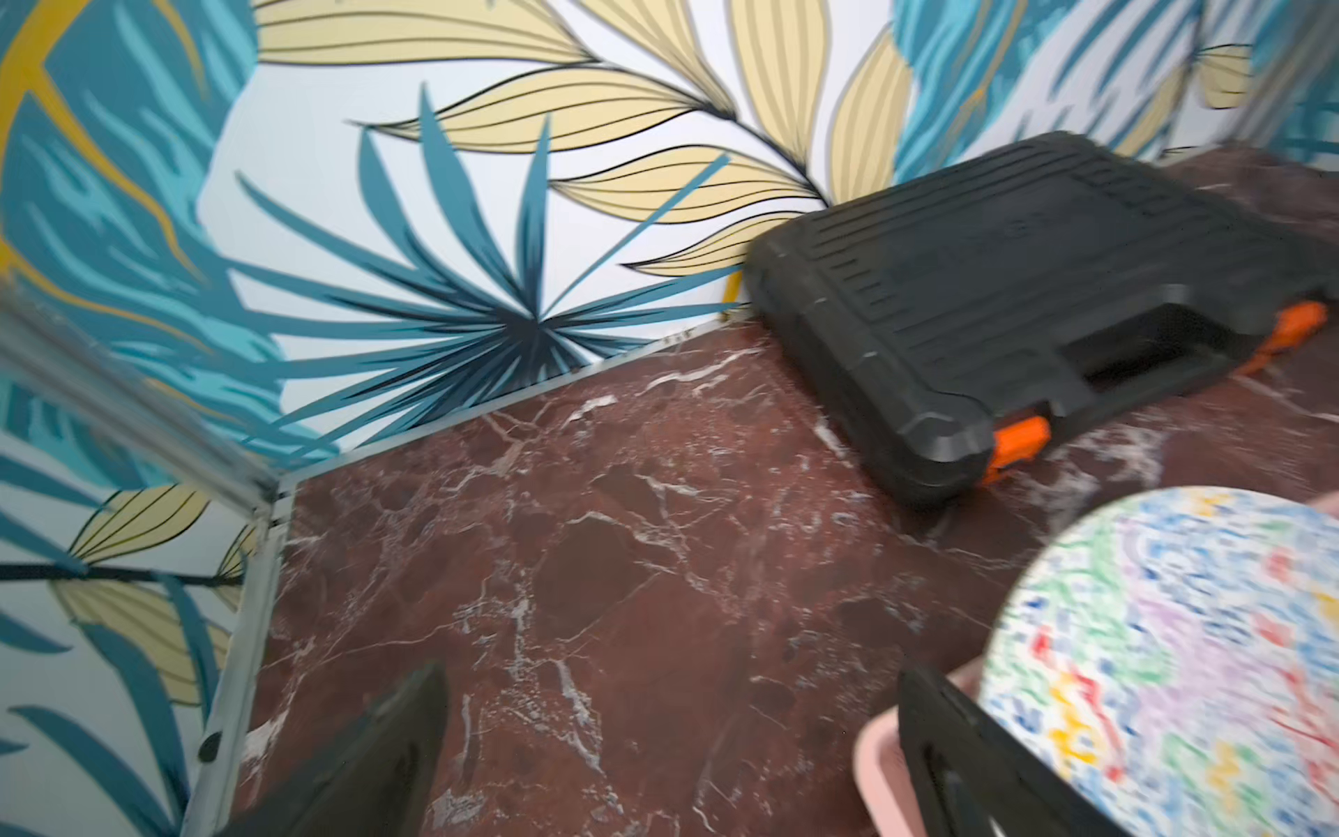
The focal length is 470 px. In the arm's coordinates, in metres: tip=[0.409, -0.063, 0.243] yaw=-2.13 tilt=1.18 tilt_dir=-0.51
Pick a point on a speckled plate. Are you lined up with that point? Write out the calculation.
Speckled plate: pixel (1164, 652)
Going straight down, the gripper lands at: (713, 786)
Gap right in the image ≈ 0.204 m
Gap up in the image ≈ 0.036 m
Image right, in the arm's axes = (cos(yaw), sin(yaw)) = (cos(-2.13), sin(-2.13)) = (-0.531, -0.848)
Image up, in the arm's axes = (-sin(yaw), cos(yaw)) = (0.848, -0.531)
Move = gap right × image right + gap up × image up = 0.204 × (-0.531, -0.848) + 0.036 × (0.848, -0.531) = (-0.078, -0.192) m
Goal = tip + move = (0.409, -0.063) + (-0.078, -0.192) = (0.331, -0.255) m
Length of the move = √((-0.078)² + (-0.192)²) = 0.207 m
Lined up (within 0.02 m)? 0.207 ≥ 0.02, so no
